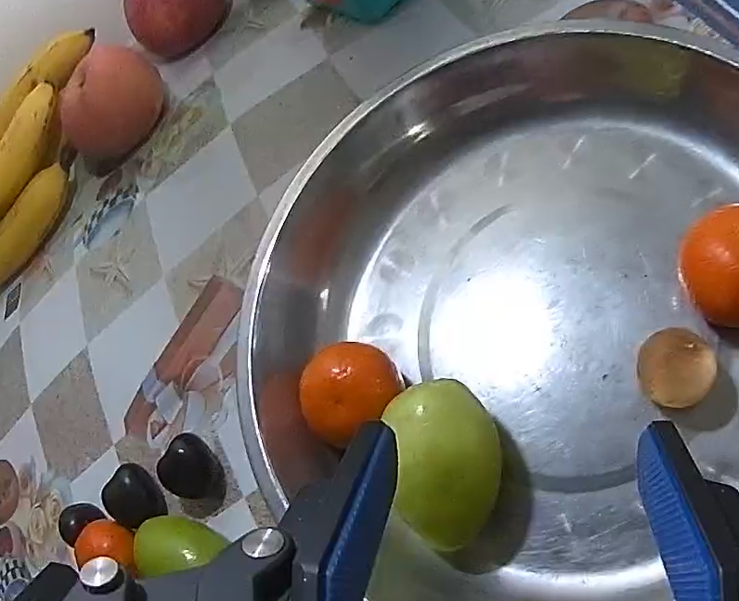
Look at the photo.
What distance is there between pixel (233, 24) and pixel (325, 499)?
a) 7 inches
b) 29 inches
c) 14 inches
c) 14 inches
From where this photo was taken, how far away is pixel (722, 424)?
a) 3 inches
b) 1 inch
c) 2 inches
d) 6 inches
d) 6 inches
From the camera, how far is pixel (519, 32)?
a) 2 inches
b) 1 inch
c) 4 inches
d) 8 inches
d) 8 inches
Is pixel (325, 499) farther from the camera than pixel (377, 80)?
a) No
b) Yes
a) No
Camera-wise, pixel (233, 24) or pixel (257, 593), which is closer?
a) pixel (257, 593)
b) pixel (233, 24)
a) pixel (257, 593)
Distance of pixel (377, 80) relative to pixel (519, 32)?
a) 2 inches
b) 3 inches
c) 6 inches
b) 3 inches
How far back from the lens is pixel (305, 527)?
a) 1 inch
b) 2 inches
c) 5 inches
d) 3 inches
d) 3 inches
